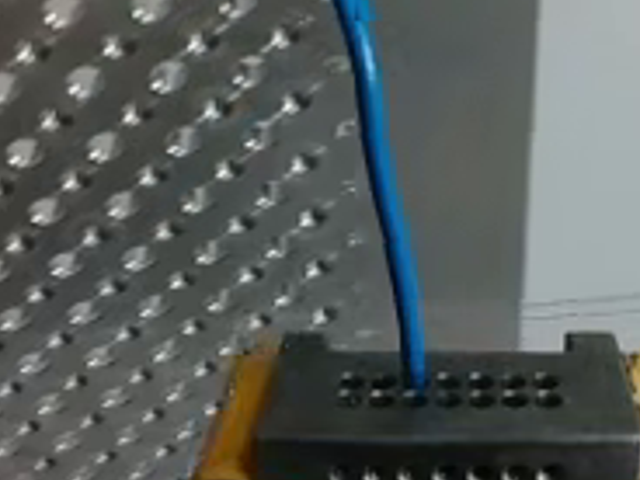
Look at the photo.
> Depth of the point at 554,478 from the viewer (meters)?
0.108
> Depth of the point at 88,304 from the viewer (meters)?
0.318
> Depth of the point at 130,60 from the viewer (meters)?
0.260
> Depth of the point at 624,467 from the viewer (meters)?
0.106
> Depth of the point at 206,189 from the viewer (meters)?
0.288
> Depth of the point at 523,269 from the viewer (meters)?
0.312
